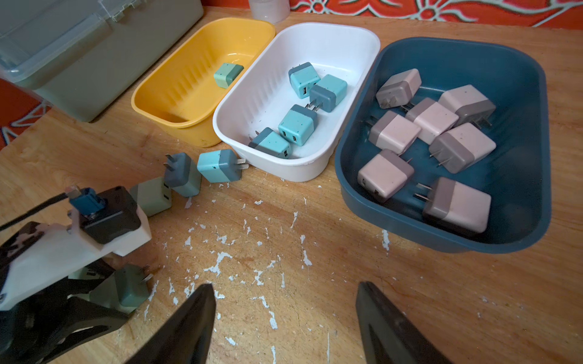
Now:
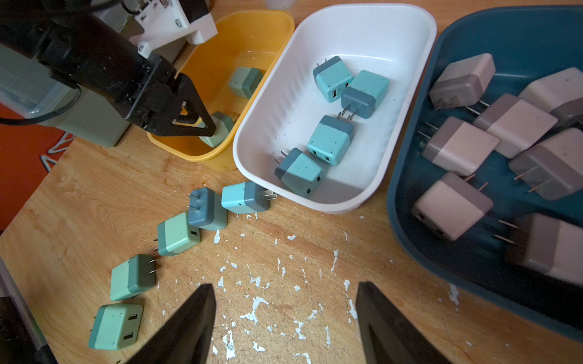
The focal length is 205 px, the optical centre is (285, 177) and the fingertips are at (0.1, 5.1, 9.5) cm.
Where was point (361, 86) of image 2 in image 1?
[326, 85]
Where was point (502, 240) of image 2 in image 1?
[420, 199]
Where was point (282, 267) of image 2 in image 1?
[247, 227]
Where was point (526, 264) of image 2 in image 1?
[432, 211]
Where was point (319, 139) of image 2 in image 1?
[288, 121]
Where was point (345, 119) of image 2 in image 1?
[311, 110]
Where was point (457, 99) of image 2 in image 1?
[395, 99]
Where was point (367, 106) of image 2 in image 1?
[329, 100]
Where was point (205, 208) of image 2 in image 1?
[181, 169]
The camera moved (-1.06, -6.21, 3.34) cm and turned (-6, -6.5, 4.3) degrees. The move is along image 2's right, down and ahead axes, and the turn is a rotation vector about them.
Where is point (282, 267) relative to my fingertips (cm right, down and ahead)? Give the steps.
Match in image 1: (247, 227)
Lens distortion: small
Corrected for the turn = (247, 227) rotated by (6, 6.5, -4.3) degrees = (274, 206)
Shift in y = 206 - 267 = -61 px
Pixels from centre = 206 - 177 = 29 px
Depth = (focal length * move down - pixels from centre * move ahead) / shift = (205 * (-6.21) - 29 * 3.34) / (-61) = (-1273.05 - 96.86) / (-61) = -1369.91 / (-61) = 22.5 cm
Right of the camera ~ -0.3 cm
Down from the camera ~ 9.3 cm
From the fingertips = (right, down, depth) - fingertips = (-0.3, 9.3, 22.5) - (0.1, 5.1, 9.5) = (-0.4, 4.2, 13.0) cm
Between the fingers? no
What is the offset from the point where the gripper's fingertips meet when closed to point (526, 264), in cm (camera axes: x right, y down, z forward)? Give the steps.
Match in image 1: (432, 211)
Lens distortion: small
Corrected for the turn = (432, 211) rotated by (6, 6.5, -4.3) degrees = (470, 178)
Shift in y = 178 - 264 = -86 px
Pixels from centre = 178 - 177 = 1 px
Depth = (focal length * move down - pixels from centre * move ahead) / shift = (205 * (-6.21) - 1 * 3.34) / (-86) = (-1273.05 - 3.34) / (-86) = -1276.39 / (-86) = 14.8 cm
Right of the camera ~ 17.5 cm
Down from the camera ~ 5.9 cm
From the fingertips = (right, down, depth) - fingertips = (17.5, 5.9, 14.8) - (0.1, 5.1, 9.5) = (17.4, 0.8, 5.3) cm
Between the fingers? no
